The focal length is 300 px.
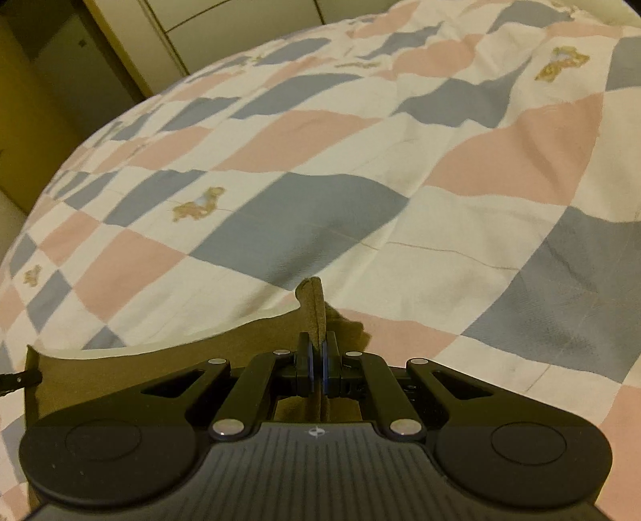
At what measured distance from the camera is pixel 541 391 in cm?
13.7

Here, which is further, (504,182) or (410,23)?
(410,23)

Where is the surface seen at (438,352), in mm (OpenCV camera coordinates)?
(73, 49, 169)

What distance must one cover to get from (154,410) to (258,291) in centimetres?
18.7

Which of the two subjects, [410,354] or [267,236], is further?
[267,236]

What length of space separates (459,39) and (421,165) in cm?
32.5

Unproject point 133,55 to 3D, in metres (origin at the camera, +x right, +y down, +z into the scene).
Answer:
(-1.172, -1.356, 1.224)

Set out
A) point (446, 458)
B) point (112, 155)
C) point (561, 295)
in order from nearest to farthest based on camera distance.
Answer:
1. point (446, 458)
2. point (561, 295)
3. point (112, 155)

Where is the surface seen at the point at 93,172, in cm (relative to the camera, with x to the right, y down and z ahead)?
(-60.2, -26.4, 59.5)

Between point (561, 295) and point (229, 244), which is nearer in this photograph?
point (561, 295)

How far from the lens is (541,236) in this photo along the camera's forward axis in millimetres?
174

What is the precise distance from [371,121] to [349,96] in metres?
0.081

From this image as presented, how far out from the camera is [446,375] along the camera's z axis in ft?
0.274

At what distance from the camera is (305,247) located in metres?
0.250

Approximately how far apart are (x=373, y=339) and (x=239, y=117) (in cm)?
41.6

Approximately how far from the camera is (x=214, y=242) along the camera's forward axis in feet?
0.951

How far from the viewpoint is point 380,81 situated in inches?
14.47

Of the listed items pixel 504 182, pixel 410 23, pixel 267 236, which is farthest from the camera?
pixel 410 23

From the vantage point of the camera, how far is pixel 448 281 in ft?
0.640

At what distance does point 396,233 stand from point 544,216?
0.122 metres

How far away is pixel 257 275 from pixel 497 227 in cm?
19.7

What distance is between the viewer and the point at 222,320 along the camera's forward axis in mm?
241

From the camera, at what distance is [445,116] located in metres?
0.287
